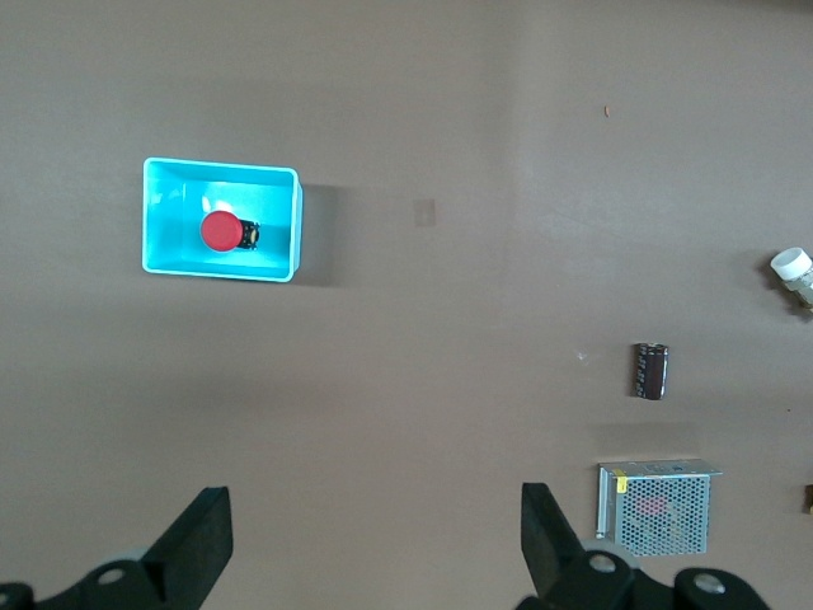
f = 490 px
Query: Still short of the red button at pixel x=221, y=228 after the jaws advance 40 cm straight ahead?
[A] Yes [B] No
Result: B
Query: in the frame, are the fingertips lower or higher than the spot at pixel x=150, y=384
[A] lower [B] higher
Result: A
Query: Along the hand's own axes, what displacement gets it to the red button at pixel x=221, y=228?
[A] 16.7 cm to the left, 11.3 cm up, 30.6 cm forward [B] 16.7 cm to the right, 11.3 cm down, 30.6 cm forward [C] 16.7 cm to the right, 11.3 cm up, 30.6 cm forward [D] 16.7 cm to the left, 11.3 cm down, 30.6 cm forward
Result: A
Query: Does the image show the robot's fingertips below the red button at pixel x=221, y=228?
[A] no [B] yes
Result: B
